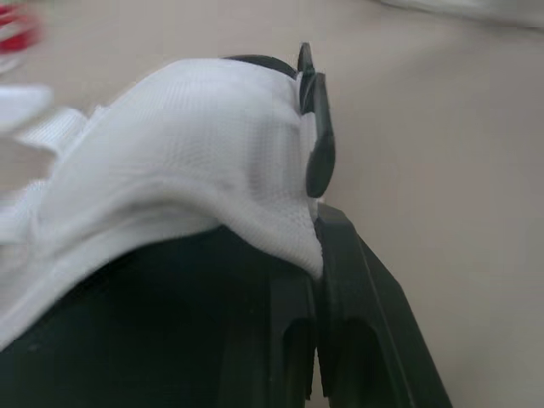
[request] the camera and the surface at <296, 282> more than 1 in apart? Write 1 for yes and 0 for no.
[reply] 1
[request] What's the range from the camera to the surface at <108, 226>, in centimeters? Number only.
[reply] 7.2
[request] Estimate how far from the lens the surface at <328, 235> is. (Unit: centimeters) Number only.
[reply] 6.7
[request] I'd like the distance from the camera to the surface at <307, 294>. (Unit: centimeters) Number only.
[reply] 6.2
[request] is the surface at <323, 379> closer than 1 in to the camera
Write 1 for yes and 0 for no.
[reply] 0
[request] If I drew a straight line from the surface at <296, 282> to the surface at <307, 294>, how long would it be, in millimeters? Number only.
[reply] 3
